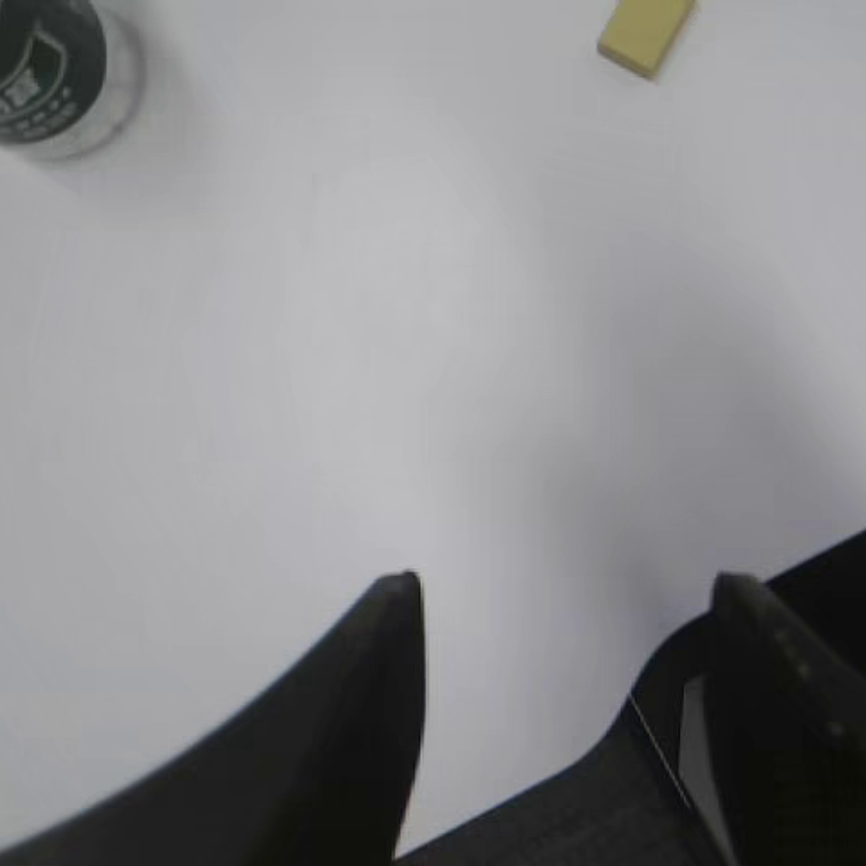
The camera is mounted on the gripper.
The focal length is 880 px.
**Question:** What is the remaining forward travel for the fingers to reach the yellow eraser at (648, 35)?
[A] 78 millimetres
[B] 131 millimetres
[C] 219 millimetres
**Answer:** [C]

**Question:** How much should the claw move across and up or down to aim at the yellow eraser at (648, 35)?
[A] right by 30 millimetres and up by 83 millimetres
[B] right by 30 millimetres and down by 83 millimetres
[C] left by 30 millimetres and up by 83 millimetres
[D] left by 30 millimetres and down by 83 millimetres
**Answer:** [A]

